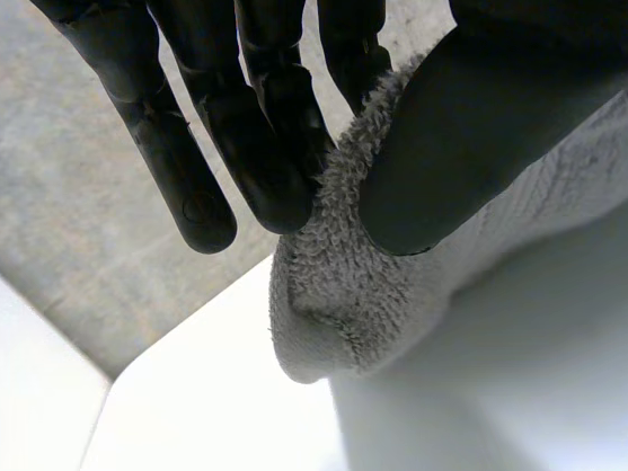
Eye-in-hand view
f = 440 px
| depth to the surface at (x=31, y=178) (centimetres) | 60.9 |
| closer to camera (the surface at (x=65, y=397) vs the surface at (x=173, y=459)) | surface at (x=173, y=459) |
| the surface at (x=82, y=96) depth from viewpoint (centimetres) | 60.4 |
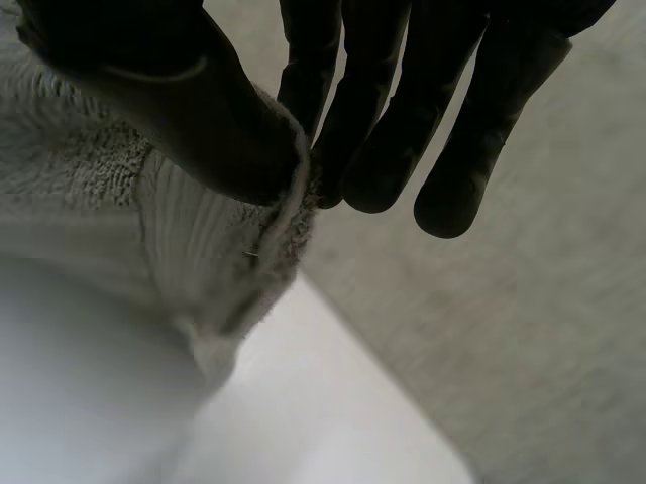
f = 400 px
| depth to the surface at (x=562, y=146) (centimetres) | 55.9 |
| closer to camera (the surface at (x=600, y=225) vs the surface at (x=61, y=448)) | surface at (x=61, y=448) |
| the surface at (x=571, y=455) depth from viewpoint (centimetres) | 58.5 |
